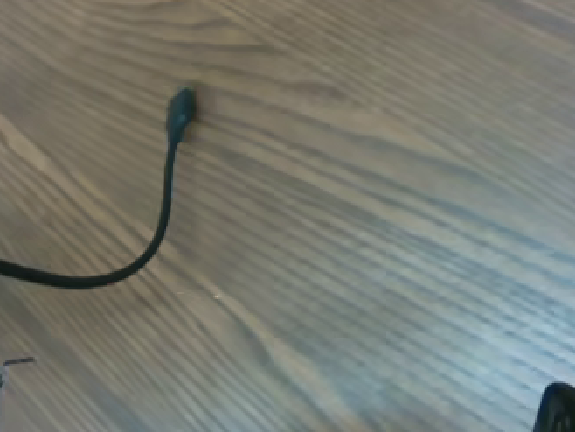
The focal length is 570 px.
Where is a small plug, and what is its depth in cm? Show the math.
Position in the image: (182, 105)
Opposite edges: (177, 143), (184, 87)
Apparent span = √((184 − 177)² + (143 − 87)²) = 56 px
True span ≈ 3.3 cm
Distance = focal length × true span / apparent span = 570 × 3.3 / 56 = 33.6 cm
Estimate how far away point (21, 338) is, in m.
0.30
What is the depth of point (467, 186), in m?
0.27
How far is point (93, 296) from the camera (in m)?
0.29
